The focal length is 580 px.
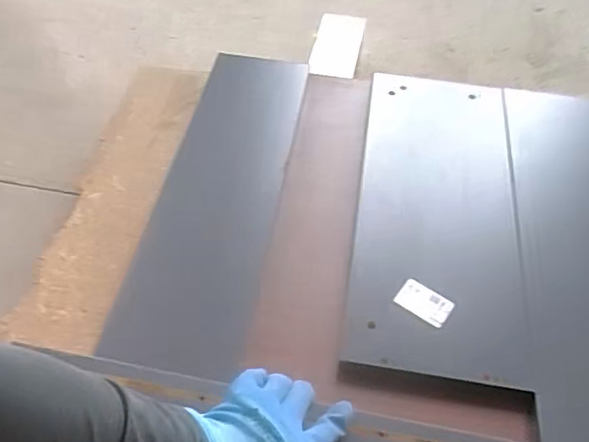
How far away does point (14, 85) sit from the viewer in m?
1.125

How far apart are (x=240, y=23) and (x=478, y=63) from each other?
20.59 inches

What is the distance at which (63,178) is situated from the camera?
3.084 feet

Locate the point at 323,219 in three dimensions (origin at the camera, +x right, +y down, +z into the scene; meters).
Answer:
(0.039, -0.002, 0.782)

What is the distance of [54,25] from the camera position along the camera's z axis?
1275 millimetres

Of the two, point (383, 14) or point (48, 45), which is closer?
point (48, 45)

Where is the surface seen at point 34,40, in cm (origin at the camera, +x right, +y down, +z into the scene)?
(-55.5, -38.4, 123.8)

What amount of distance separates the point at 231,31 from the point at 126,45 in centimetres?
22.0

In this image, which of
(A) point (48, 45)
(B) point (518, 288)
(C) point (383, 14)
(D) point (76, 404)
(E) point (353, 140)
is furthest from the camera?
(C) point (383, 14)

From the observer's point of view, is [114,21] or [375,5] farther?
[375,5]

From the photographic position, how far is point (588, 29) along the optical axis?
1.398 meters

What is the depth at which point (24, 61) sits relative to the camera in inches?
46.90

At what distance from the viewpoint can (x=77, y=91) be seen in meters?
1.110

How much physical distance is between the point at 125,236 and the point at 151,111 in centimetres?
26.3

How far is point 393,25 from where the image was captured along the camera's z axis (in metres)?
1.350

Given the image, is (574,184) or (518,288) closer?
(518,288)

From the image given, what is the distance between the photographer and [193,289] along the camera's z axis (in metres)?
0.732

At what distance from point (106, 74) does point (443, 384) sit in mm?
878

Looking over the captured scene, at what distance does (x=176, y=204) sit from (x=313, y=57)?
1.513 feet

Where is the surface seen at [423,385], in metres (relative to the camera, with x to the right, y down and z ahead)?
(0.141, 0.181, 0.639)

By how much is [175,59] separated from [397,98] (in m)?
0.479

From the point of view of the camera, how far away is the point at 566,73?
1231 millimetres

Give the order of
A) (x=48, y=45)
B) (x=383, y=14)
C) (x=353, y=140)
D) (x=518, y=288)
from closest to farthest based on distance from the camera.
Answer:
(x=518, y=288) < (x=353, y=140) < (x=48, y=45) < (x=383, y=14)
